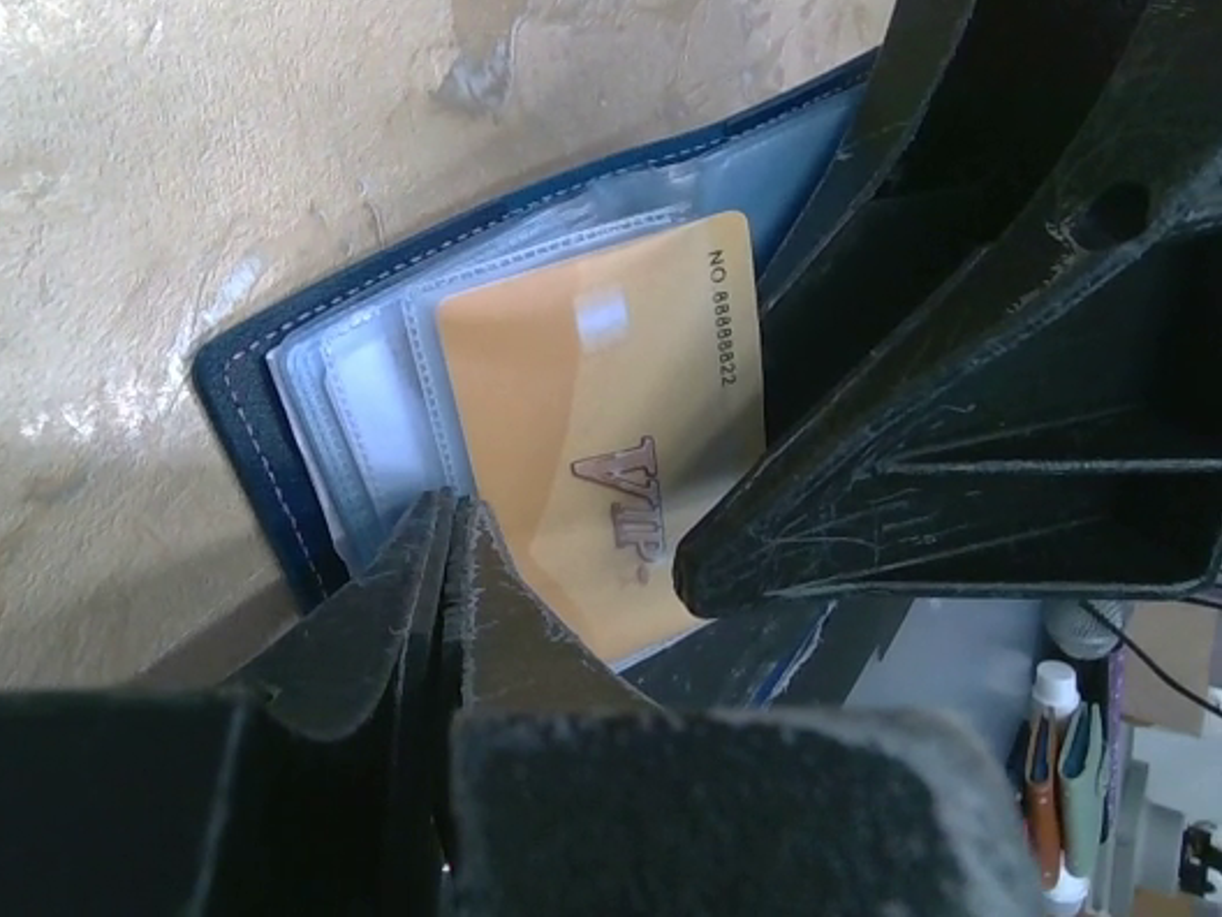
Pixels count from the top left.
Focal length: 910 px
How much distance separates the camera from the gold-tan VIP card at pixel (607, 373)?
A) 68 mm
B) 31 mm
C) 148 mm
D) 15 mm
C) 148 mm
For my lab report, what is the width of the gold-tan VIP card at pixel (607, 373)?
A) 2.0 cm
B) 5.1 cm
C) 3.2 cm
B) 5.1 cm
